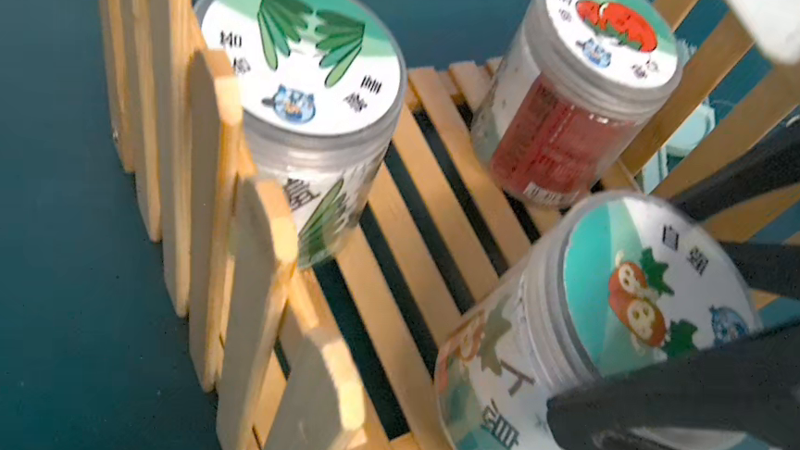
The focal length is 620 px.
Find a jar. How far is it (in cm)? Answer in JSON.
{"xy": [589, 68], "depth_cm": 28.4}
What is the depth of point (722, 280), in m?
0.19
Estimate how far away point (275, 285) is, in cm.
13.9
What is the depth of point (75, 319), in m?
0.27
